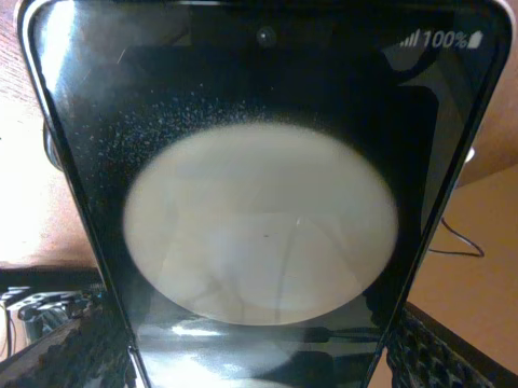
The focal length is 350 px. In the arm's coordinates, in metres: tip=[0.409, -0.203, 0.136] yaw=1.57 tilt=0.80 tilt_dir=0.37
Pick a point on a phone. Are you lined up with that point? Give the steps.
Phone: at (261, 122)
Spot straight below the gripper: (260, 318)
Gap right in the image ≈ 0.011 m
Gap up in the image ≈ 0.050 m
Image right, in the arm's axes = (cos(yaw), sin(yaw)) = (cos(1.57), sin(1.57)) = (0.001, 1.000)
Image up, in the arm's axes = (-sin(yaw), cos(yaw)) = (-1.000, 0.001)
Move = gap right · image right + gap up · image up = 0.011 · (0.001, 1.000) + 0.050 · (-1.000, 0.001) = (-0.050, 0.011) m
Goal = tip + move = (0.409, -0.203) + (-0.050, 0.011) = (0.359, -0.192) m
Distance to move = √((-0.050)² + 0.011²) = 0.051 m
Lined up (within 0.02 m)? 0.051 ≥ 0.02, so no
